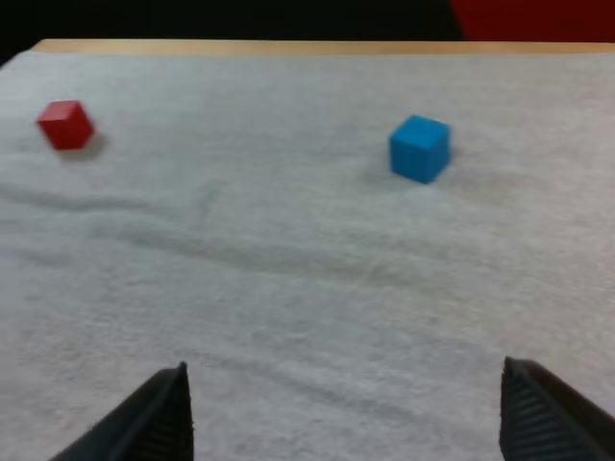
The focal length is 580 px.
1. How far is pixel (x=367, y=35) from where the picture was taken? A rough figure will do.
102 centimeters
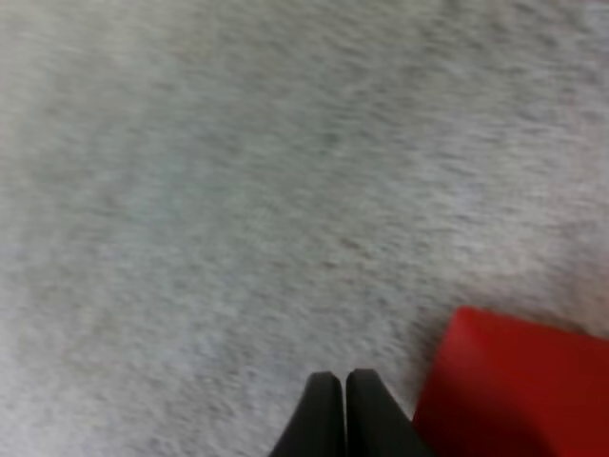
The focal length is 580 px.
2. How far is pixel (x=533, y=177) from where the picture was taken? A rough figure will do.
11 centimeters
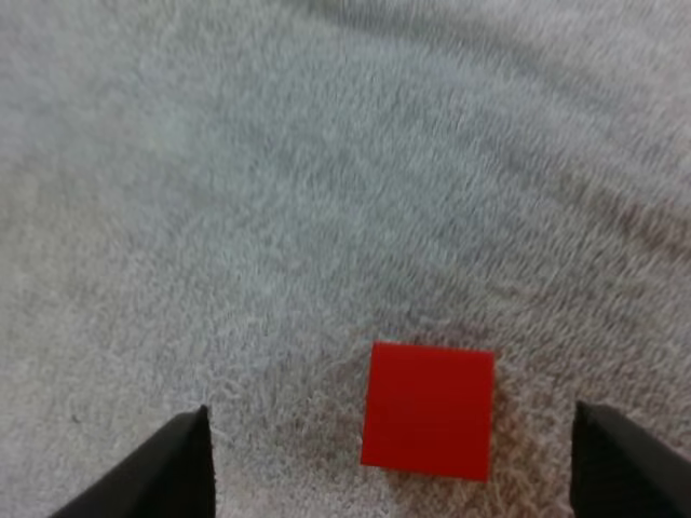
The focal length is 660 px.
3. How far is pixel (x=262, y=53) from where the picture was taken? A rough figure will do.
29 centimeters
